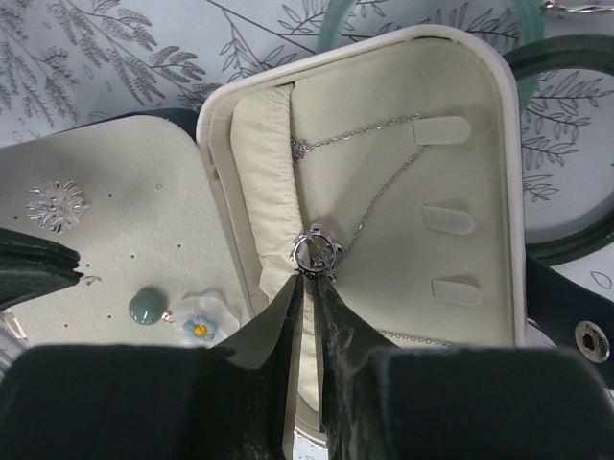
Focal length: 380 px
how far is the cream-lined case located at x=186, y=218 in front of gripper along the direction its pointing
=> 1.7 cm
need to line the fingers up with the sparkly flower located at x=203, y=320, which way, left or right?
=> Left
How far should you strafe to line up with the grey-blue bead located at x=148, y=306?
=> 6.6 cm to the left
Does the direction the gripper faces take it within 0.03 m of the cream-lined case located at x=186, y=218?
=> No
